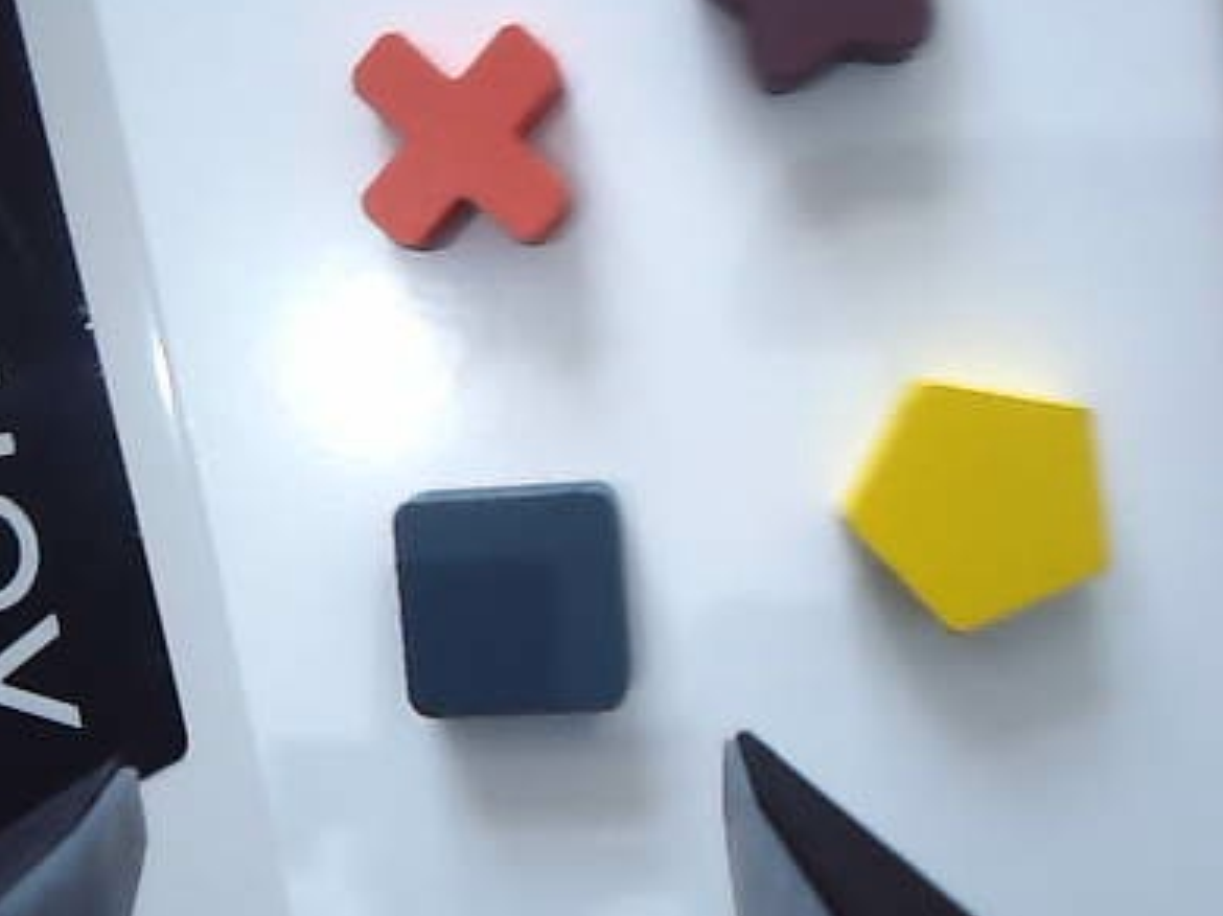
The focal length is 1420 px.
From this vantage point, how far off is the red cross at 465,130? In m, please.
0.198
Across, is the yellow pentagon bigger than 0.05 m?
No
